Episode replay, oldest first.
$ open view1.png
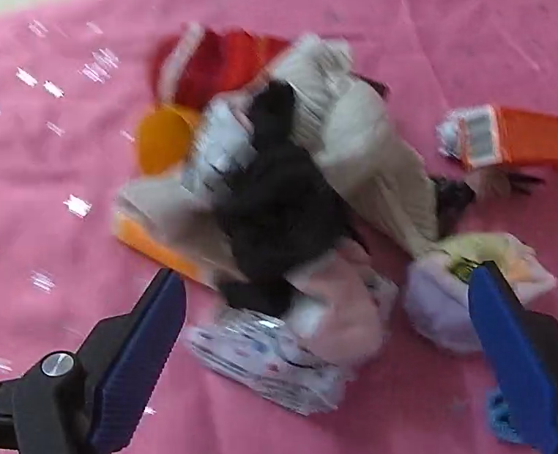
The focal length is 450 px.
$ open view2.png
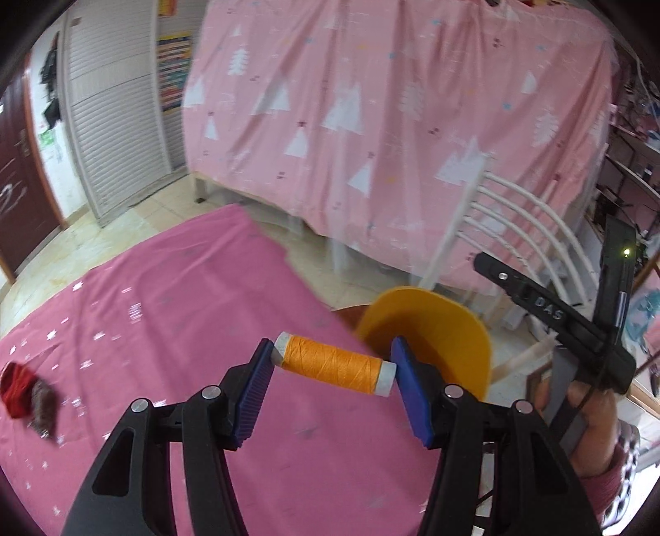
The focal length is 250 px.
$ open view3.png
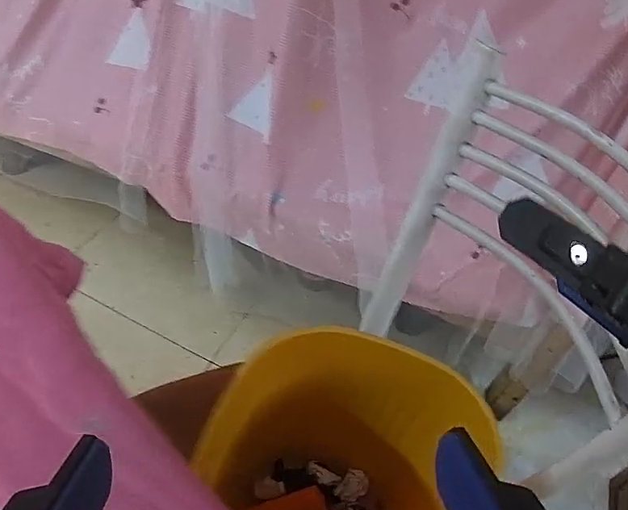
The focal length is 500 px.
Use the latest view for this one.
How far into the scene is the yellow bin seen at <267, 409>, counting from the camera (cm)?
Roughly 42.1 cm.
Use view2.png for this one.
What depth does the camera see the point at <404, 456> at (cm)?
Roughly 14.3 cm.
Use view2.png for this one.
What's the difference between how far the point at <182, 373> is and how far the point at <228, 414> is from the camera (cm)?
Roughly 9.9 cm.
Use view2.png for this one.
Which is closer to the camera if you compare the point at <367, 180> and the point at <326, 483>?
The point at <326, 483>.
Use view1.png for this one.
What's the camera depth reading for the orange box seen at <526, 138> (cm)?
Roughly 16.8 cm.
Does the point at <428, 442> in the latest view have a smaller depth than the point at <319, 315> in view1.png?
No.
